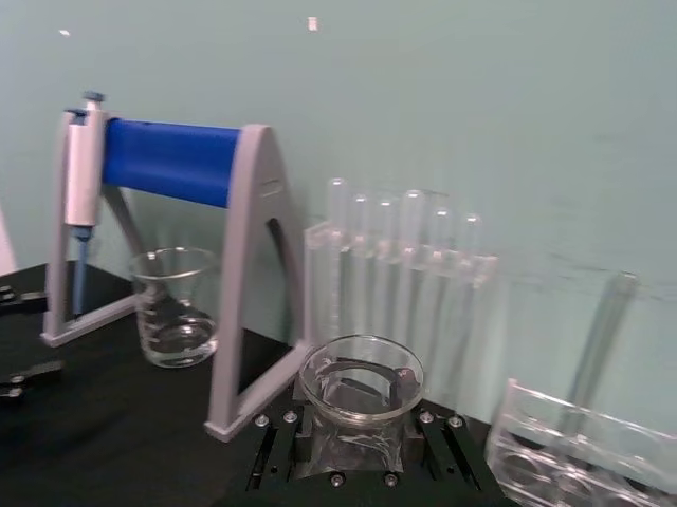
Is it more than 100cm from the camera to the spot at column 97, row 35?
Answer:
No
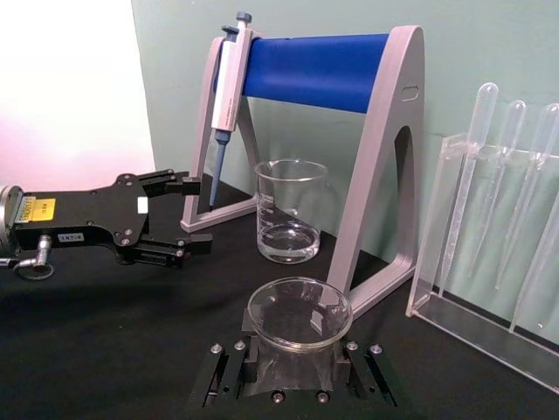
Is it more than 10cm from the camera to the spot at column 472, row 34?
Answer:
Yes
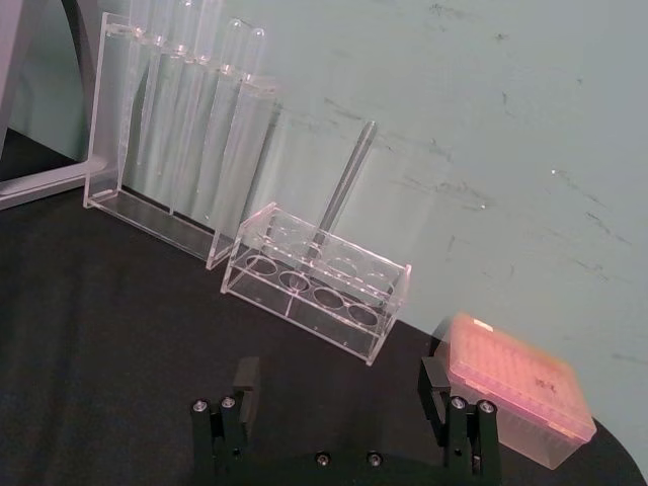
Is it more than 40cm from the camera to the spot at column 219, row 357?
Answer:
No
